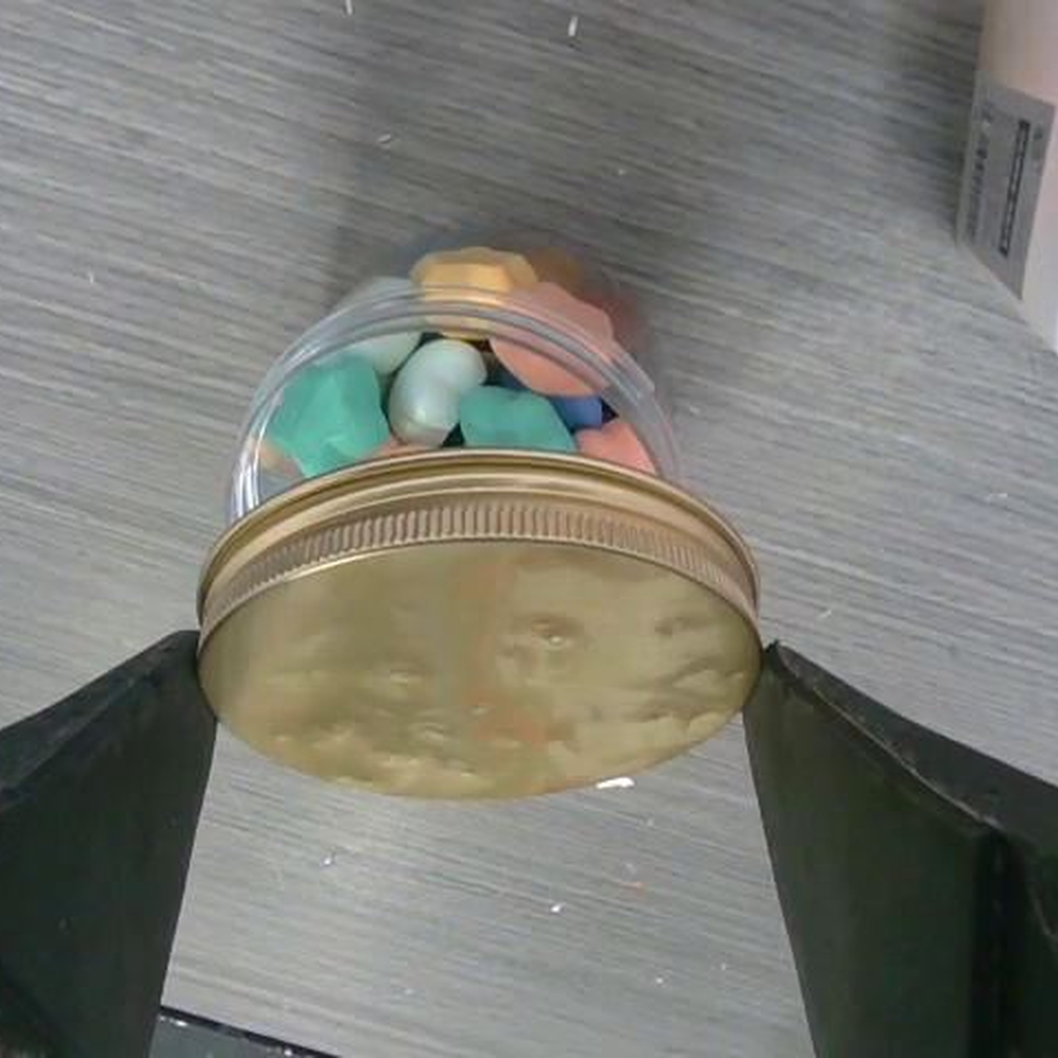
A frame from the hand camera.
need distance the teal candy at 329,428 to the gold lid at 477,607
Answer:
~6.0 centimeters
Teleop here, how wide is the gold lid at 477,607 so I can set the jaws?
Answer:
~7.6 centimeters
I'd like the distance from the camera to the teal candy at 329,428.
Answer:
~16.9 centimeters
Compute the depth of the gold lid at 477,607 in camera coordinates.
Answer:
~12.4 centimeters
